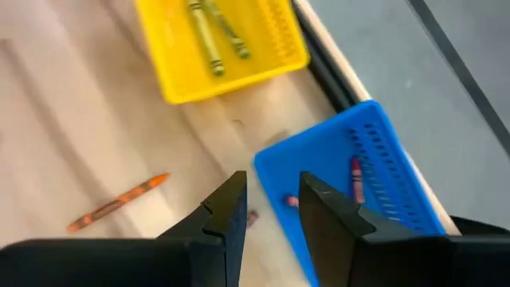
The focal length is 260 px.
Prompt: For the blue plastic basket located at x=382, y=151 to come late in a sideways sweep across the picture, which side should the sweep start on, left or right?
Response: left

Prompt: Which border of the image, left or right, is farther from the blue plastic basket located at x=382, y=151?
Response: left

